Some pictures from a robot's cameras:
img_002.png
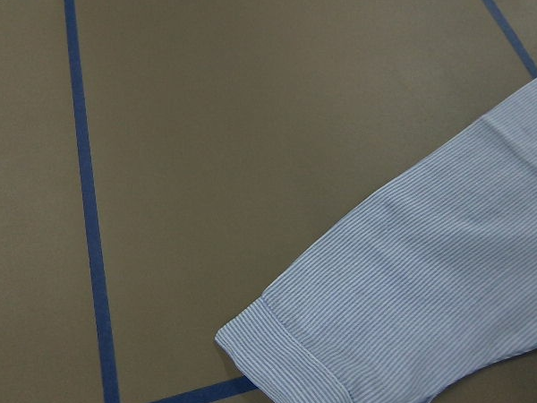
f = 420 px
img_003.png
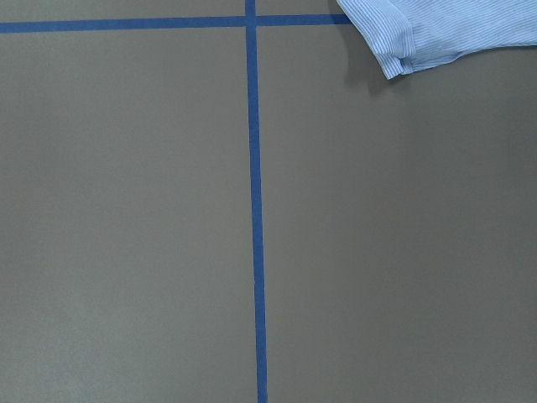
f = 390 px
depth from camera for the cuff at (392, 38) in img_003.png Around 348 mm.
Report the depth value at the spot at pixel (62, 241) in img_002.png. It's roughly 311 mm from the lens.
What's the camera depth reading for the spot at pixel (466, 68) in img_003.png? The spot at pixel (466, 68) in img_003.png sits about 381 mm away.
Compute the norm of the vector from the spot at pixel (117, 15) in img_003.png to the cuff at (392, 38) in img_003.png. It's about 257 mm.
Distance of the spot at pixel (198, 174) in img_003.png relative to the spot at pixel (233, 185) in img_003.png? I'd say 34 mm.
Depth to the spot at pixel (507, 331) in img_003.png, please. Looks like 392 mm.
